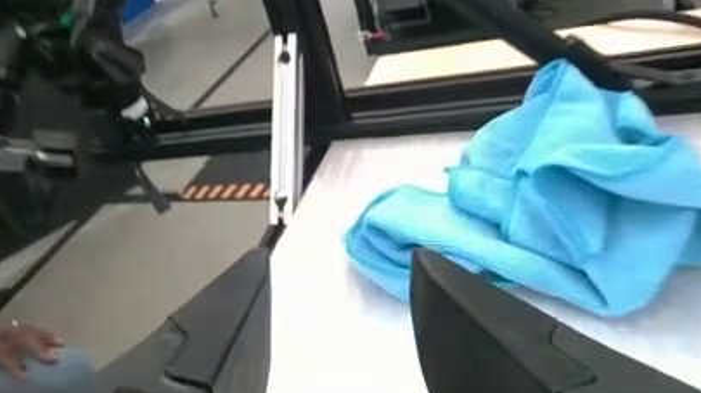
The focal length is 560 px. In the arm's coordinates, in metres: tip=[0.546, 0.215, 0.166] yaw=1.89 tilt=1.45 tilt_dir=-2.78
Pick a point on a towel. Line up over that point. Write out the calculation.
Towel: pixel (584, 206)
Going straight down, the gripper lands: below the picture
Offset right in the picture ~ 0.103 m
Offset up in the picture ~ 0.145 m
Picture right, in the arm's axes = (cos(yaw), sin(yaw)) = (cos(1.89), sin(1.89)) = (-0.314, 0.949)
Picture up, in the arm's axes = (-sin(yaw), cos(yaw)) = (-0.949, -0.314)
Move = offset right * picture right + offset up * picture up = 0.103 * (-0.314, 0.949) + 0.145 * (-0.949, -0.314) = (-0.170, 0.052) m
New position = tip + move = (0.546, 0.215) + (-0.170, 0.052) = (0.376, 0.267) m
Distance to move = sqrt((-0.170)**2 + 0.052**2) = 0.178 m
Lined up to begin with (within 0.02 m)? 0.178 >= 0.02, so no
